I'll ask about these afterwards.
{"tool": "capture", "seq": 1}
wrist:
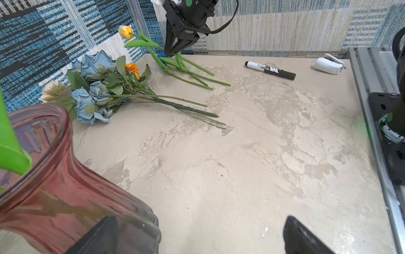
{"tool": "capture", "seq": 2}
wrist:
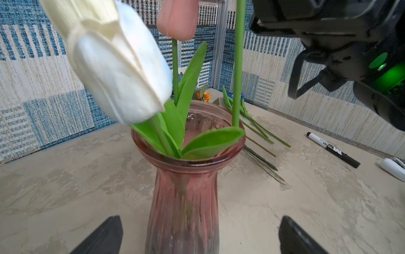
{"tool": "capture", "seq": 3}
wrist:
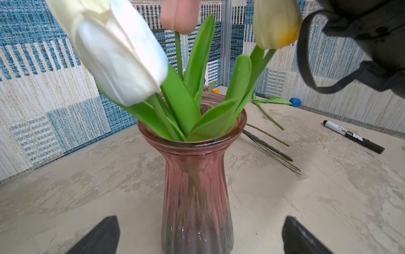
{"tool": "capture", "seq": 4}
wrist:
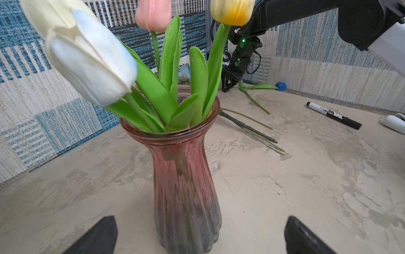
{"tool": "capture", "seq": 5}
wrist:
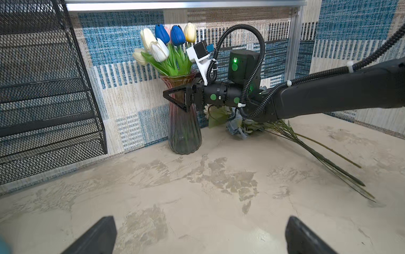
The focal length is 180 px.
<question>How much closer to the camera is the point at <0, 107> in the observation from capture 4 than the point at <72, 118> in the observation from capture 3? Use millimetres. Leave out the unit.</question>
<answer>91</answer>
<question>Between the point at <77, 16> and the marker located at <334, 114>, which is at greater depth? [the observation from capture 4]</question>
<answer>marker located at <334, 114></answer>
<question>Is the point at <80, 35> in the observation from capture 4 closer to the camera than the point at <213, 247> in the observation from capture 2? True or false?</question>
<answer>True.</answer>
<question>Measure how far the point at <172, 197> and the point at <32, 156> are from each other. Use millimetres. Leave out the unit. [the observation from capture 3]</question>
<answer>437</answer>
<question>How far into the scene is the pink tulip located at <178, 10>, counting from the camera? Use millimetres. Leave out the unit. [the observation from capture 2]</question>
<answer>145</answer>
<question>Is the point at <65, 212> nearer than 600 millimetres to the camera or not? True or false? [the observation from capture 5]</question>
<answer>True.</answer>
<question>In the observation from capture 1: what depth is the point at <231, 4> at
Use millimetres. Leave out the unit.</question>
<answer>556</answer>
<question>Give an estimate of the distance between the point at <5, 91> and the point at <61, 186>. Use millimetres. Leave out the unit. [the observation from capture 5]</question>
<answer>235</answer>
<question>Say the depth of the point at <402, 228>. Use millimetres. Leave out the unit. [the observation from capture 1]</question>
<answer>228</answer>
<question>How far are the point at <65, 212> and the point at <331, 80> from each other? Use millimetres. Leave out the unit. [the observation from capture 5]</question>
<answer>565</answer>
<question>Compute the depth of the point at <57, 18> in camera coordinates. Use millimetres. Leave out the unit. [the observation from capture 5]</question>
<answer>363</answer>
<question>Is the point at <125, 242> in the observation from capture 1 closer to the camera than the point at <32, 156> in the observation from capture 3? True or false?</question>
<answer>True.</answer>
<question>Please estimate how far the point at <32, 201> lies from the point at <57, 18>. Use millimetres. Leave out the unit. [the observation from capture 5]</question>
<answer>381</answer>
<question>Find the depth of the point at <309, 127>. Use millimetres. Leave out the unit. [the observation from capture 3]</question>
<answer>543</answer>
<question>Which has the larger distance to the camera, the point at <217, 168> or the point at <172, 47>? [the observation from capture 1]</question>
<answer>point at <172, 47></answer>
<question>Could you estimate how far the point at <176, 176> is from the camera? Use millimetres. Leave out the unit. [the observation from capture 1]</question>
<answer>332</answer>
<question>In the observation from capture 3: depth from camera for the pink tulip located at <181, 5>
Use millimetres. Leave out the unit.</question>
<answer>153</answer>
